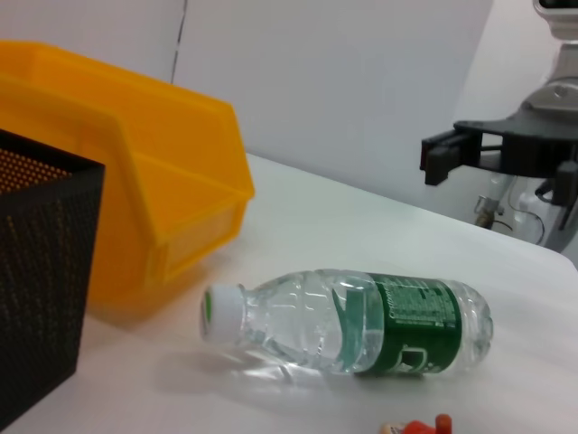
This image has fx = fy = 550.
<question>Which one's further back, the point at (369, 155) or the point at (490, 90)?</question>
<answer>The point at (490, 90) is the more distant one.</answer>
<question>What's the camera depth reading for the point at (138, 154)? Round it.</question>
<answer>0.4 meters.</answer>
<question>What's the straight distance from the point at (499, 102) over to the point at (177, 325)? Round it.</question>
<answer>Straight line: 2.3 meters.</answer>
<question>Depth-wise, the point at (453, 182) or the point at (177, 325): which comes first?</question>
<answer>the point at (177, 325)</answer>
